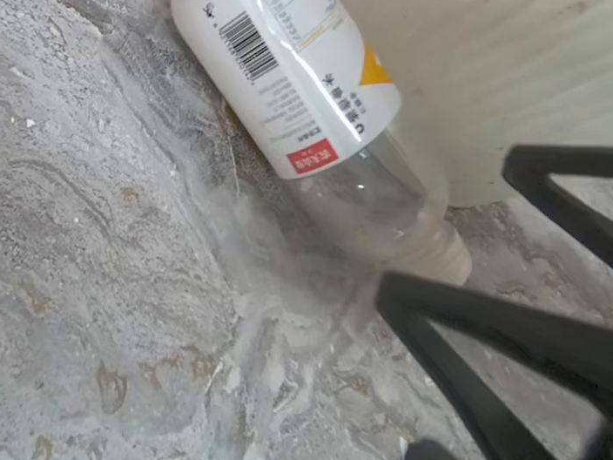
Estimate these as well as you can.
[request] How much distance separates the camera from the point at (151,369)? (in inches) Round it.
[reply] 9 in
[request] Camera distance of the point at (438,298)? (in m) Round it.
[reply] 0.19 m
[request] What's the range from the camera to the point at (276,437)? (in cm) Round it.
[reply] 27 cm
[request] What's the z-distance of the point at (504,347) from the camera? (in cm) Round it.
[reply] 18 cm
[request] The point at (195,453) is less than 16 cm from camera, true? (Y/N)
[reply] N
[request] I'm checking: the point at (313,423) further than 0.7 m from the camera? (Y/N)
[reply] N
